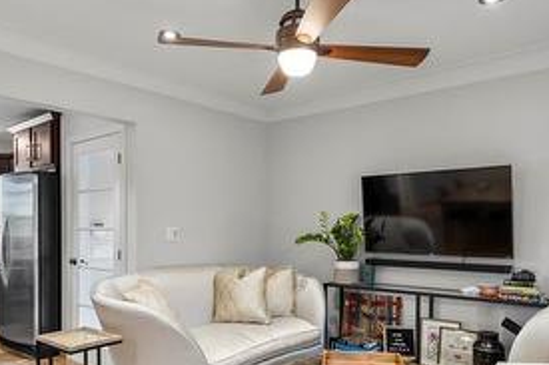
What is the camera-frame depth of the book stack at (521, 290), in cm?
318.6
